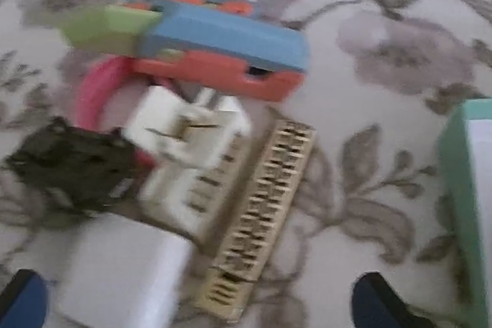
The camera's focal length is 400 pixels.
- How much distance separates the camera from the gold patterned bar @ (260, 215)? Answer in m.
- 0.139m
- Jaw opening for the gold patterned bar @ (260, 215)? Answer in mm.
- 18mm
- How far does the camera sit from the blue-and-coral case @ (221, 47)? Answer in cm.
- 14.7cm
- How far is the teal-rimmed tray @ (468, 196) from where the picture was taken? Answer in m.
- 0.125m
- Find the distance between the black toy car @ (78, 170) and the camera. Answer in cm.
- 14.0cm
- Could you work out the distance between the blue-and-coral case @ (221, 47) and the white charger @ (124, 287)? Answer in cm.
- 9.4cm
